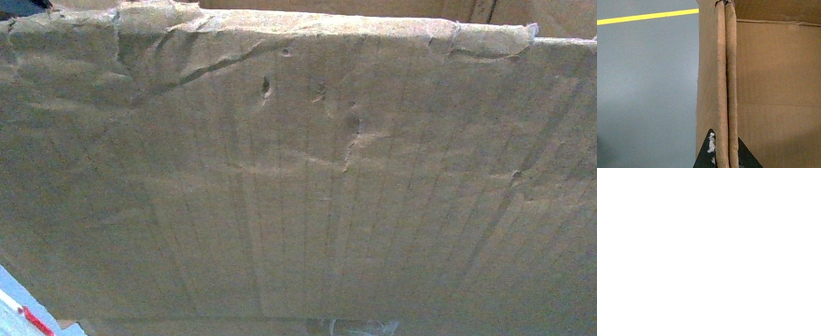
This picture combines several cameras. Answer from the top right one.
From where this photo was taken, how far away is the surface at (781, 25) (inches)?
The distance from the camera to the surface at (781, 25) is 13.1 inches.

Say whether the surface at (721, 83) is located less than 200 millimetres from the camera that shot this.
yes

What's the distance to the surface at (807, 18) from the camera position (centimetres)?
The z-distance from the camera to the surface at (807, 18) is 32.4 centimetres.

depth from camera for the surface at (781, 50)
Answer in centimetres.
The camera is separated from the surface at (781, 50) by 31.5 centimetres.

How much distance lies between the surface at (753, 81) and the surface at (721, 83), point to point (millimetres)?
In the real scene, the surface at (753, 81) and the surface at (721, 83) are separated by 225 millimetres, point to point.

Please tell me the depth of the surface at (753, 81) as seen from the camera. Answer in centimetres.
From the viewpoint of this photo, the surface at (753, 81) is 29.8 centimetres away.

